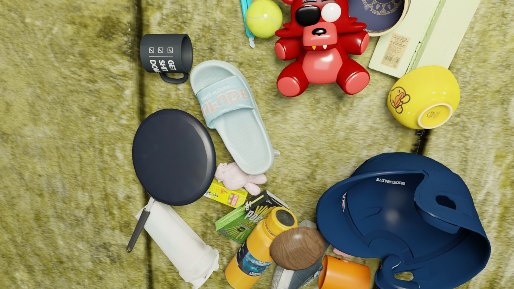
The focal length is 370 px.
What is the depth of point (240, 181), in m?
0.765
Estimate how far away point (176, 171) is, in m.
0.756
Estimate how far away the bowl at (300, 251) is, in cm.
73.8
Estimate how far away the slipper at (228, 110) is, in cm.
70.2
